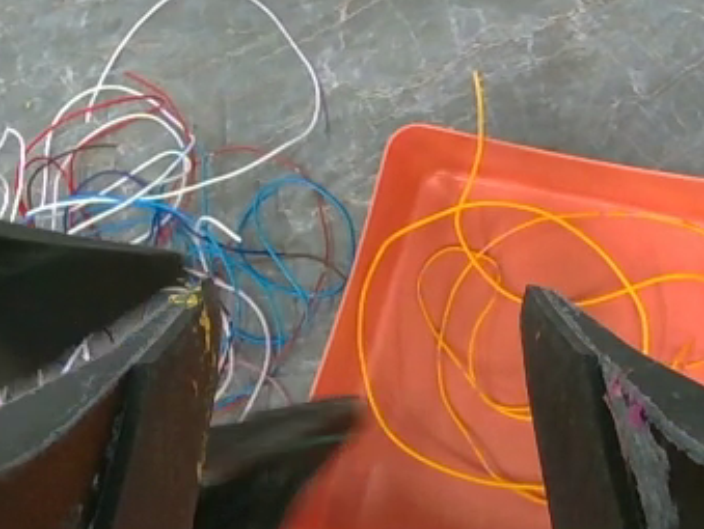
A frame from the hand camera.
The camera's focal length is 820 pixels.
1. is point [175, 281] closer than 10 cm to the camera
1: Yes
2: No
2
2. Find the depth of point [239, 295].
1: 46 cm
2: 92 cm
1
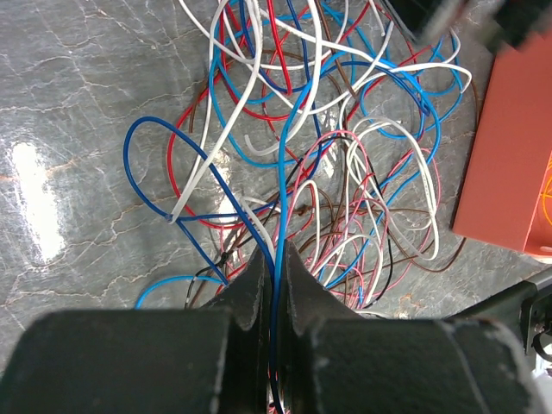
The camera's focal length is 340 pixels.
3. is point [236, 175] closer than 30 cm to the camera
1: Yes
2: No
1
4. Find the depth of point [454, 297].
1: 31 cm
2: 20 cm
1
